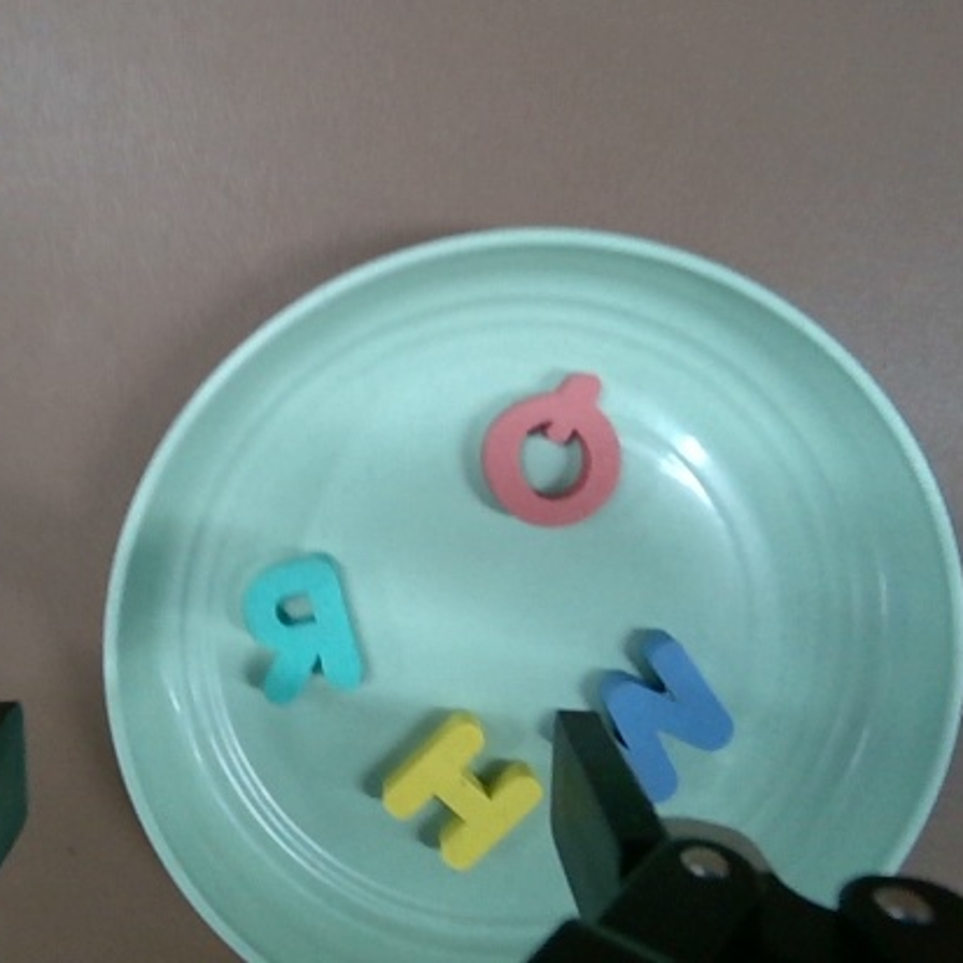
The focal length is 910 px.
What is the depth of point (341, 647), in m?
0.224
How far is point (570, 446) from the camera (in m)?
0.224
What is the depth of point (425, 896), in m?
0.234
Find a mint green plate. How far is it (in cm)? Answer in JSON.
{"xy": [294, 425], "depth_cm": 22.1}
